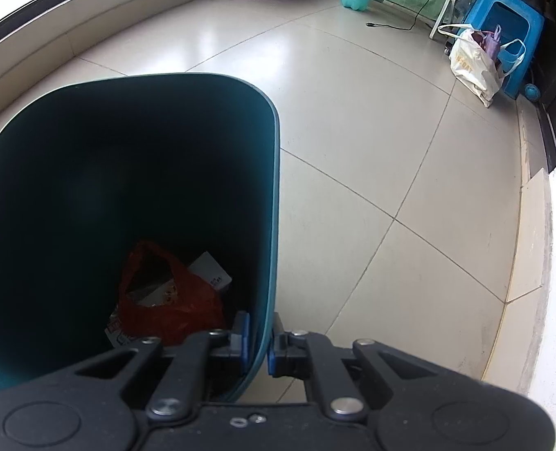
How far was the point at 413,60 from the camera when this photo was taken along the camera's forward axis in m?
0.811

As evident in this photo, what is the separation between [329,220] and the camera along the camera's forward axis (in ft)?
1.533

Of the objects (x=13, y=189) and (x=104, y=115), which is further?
(x=104, y=115)

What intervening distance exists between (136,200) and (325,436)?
0.277 meters

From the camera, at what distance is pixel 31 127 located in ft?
0.516

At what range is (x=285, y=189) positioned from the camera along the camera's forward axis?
487 mm

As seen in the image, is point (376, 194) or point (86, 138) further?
point (376, 194)

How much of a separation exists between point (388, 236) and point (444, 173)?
23.2 centimetres

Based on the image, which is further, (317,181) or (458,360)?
(317,181)

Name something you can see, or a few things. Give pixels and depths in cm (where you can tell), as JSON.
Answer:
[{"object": "red plastic bag", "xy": [174, 300]}, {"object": "blue stool", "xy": [510, 22]}, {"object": "white shopping bag", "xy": [473, 65], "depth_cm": 70.8}, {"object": "dark teal trash bin", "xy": [270, 198]}]

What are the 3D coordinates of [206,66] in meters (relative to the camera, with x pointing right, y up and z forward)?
(-0.169, 0.391, 0.652)

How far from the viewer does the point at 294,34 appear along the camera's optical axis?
78.5 cm

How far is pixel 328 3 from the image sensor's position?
1001 millimetres

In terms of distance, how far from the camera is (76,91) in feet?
0.556

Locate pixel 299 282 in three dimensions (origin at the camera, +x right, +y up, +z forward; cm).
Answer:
(3.0, -7.8, 41.2)

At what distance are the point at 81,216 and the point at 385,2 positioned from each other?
1.529 meters

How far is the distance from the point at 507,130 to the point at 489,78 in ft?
0.570

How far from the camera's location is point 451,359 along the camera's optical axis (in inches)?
14.61
